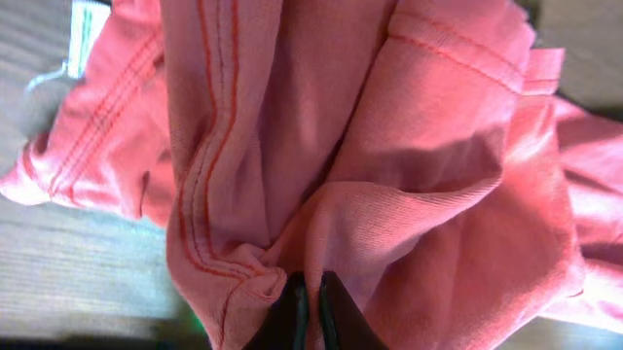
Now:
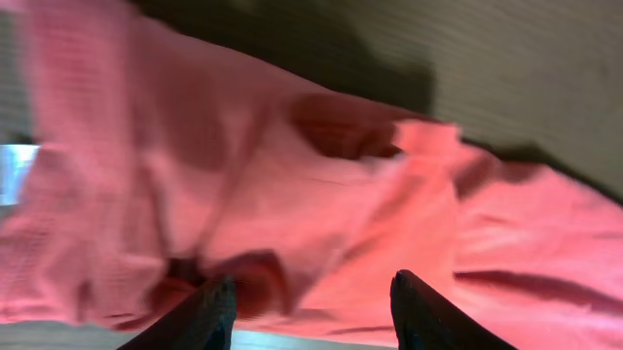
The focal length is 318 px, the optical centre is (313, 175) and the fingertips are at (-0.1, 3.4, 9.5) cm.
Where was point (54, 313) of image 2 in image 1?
[113, 202]
